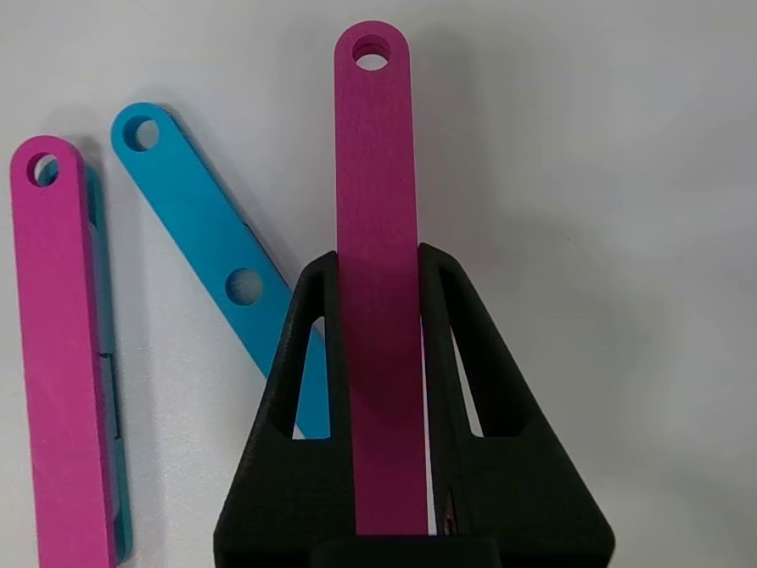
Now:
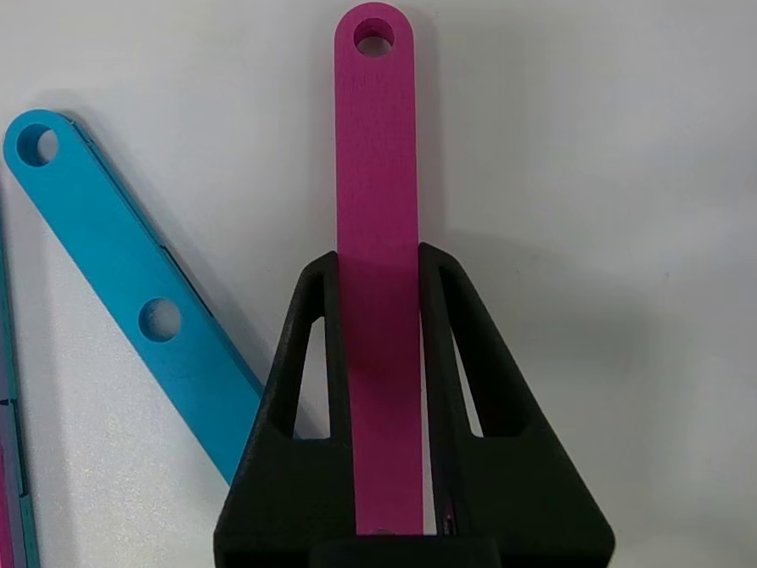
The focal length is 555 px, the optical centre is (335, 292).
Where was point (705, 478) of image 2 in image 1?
[719, 439]
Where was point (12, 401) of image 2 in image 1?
[110, 354]
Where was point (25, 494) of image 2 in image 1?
[119, 437]
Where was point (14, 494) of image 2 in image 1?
[110, 435]
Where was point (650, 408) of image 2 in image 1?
[671, 376]
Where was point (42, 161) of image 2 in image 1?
[142, 147]
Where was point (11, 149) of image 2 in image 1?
[117, 136]
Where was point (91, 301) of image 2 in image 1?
[180, 270]
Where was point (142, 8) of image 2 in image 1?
[231, 16]
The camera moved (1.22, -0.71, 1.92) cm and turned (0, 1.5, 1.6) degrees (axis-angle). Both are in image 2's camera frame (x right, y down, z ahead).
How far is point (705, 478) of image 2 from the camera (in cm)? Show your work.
In image 1: (719, 439)
Lens distortion: small
With the camera's turn undone = (719, 439) rotated by (0, -1.5, -1.6) degrees = (702, 426)
Disparity in y = 426 - 478 = -52 px
Pixels from centre = 426 - 292 = 134 px
Depth = (focal length * move down - pixels from centre * move ahead) / disparity = (555 * (-0.71) - 134 * 1.92) / (-52) = (-394.05 - 257.28) / (-52) = -651.33 / (-52) = 12.5 cm
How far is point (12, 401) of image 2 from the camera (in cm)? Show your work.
In image 1: (110, 354)
Lens distortion: small
With the camera's turn undone = (110, 354) rotated by (0, -1.5, -1.6) degrees = (95, 361)
Disparity in x = 95 - 12 = 83 px
Pixels from centre = 95 - 335 = -240 px
Depth = (focal length * move right - pixels from centre * move ahead) / disparity = (555 * 1.22 - (-240) * 1.92) / 83 = (677.1 - (-460.8)) / 83 = 1137.9 / 83 = 13.7 cm
